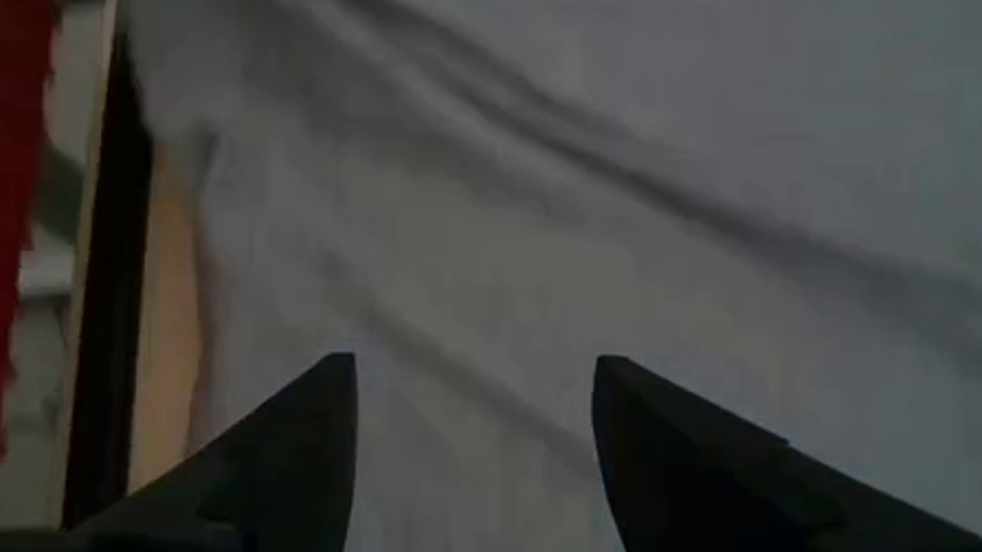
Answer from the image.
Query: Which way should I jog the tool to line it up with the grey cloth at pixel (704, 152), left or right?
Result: right
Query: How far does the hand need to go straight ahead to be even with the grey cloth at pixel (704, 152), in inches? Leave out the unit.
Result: 9.4
